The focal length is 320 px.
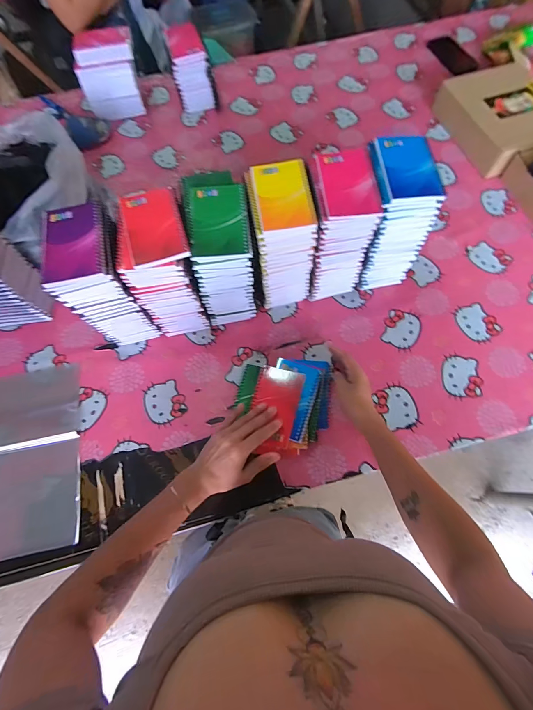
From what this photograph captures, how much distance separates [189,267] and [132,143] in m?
0.65

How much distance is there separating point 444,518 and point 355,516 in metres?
1.05

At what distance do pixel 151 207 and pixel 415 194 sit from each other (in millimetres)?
396

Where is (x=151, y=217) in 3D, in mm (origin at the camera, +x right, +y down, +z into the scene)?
(-173, -207, 482)

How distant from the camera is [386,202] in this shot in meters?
0.48

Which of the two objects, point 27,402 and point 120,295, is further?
point 27,402

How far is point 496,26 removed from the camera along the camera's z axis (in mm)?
1047

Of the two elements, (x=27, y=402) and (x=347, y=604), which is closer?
(x=347, y=604)

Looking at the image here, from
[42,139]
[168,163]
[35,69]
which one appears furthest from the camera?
[35,69]

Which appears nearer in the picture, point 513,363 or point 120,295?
point 120,295

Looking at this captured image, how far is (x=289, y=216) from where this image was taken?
0.47 m

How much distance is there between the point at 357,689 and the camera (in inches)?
7.23

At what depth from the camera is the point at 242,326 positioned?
0.66m

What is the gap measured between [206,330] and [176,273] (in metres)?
0.20

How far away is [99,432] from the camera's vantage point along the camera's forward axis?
59.5 centimetres

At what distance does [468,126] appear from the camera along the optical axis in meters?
0.78

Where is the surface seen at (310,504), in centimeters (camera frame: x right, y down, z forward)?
(19.1, 64.5, 138.3)

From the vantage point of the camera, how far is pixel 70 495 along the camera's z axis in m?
0.57

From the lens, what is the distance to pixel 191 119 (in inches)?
35.72

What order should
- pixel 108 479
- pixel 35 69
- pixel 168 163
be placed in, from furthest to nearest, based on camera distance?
pixel 35 69
pixel 168 163
pixel 108 479

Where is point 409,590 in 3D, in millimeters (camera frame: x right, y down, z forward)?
(107, 177, 240)

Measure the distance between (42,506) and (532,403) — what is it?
90.7cm

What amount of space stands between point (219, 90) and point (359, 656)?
1239 mm
